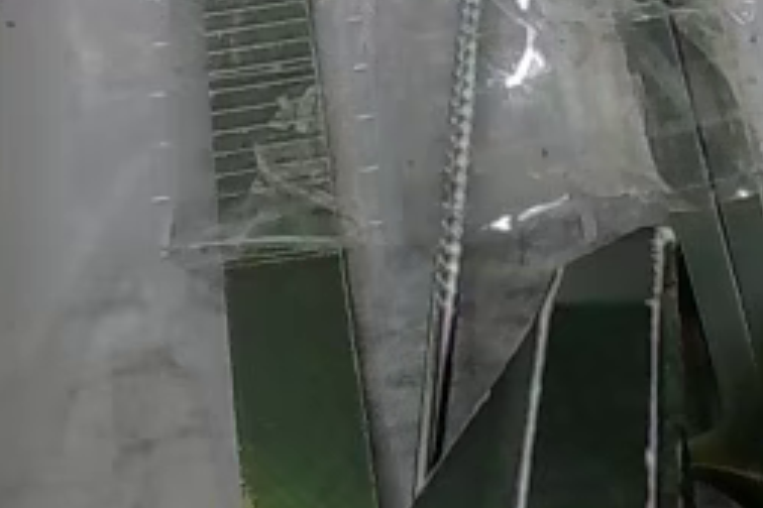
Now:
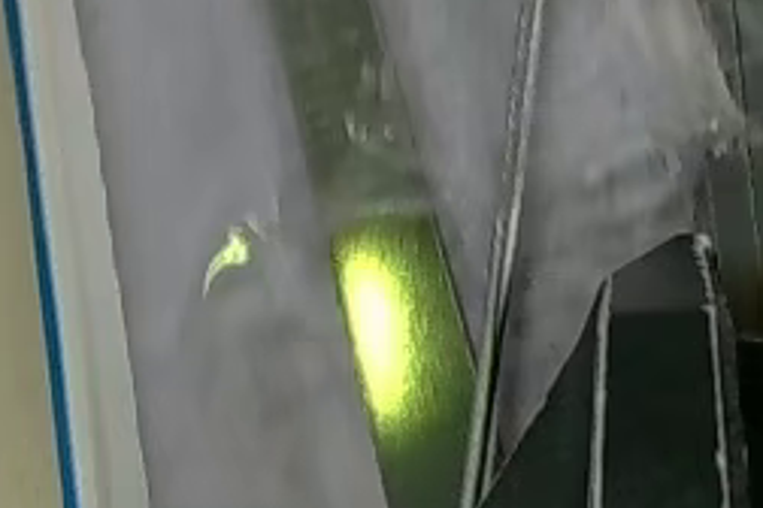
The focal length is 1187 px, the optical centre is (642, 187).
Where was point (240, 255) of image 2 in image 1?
moved
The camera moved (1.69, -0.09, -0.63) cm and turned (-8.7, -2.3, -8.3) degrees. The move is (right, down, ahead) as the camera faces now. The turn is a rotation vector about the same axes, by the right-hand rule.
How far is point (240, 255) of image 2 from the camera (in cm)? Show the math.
Same point in image 1: it moved, so can't triangulate
Depth by eye ≈ 10.8 cm
